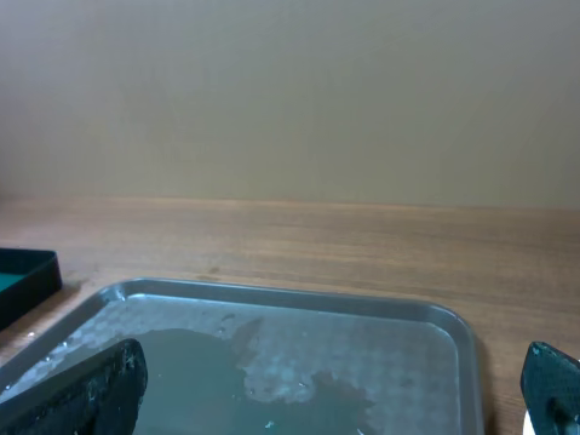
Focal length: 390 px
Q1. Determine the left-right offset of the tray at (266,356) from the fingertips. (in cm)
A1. Left by 6.1 cm

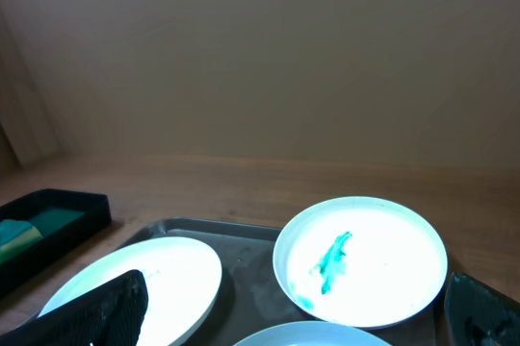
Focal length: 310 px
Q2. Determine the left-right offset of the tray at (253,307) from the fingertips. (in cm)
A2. Left by 4.5 cm

